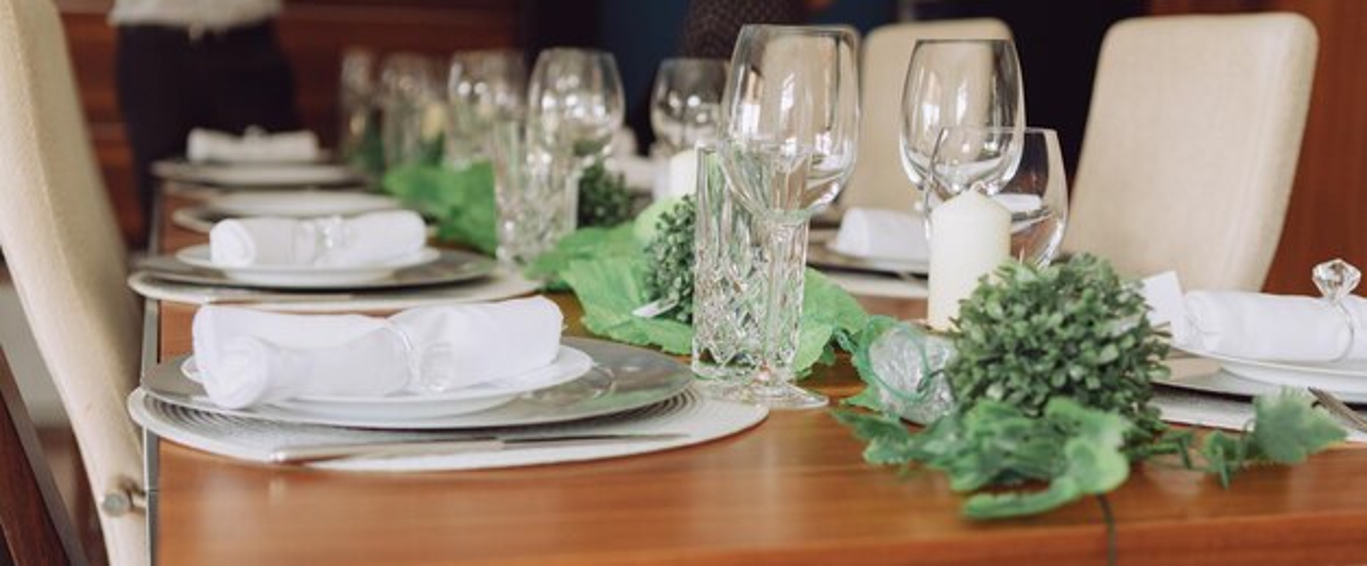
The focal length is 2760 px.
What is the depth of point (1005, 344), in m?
1.524
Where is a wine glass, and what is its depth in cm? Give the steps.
Location: (789, 173)
Opposite edges: (771, 405), (798, 29)
Apparent span = sqrt((798 - 771)^2 + (405 - 29)^2) = 377 px
Actual span: about 23.2 cm
Distance from the camera = focal length * actual span / apparent span = 2760 * 23.2 / 377 = 169.8 cm
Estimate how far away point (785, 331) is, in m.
1.740
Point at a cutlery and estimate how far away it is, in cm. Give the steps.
Location: (457, 446)
Opposite edges: (269, 460), (680, 433)
Apparent span = sqrt((680 - 269)^2 + (460 - 433)^2) = 412 px
Actual span: about 22.2 cm
Distance from the camera = focal length * actual span / apparent span = 2760 * 22.2 / 412 = 148.7 cm
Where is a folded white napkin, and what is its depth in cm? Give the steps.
Location: (367, 350)
Opposite edges: (197, 359), (560, 333)
Apparent span = sqrt((560 - 197)^2 + (359 - 333)^2) = 364 px
Actual span: about 20.9 cm
Distance from the camera = focal length * actual span / apparent span = 2760 * 20.9 / 364 = 158.5 cm
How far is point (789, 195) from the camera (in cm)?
171.2
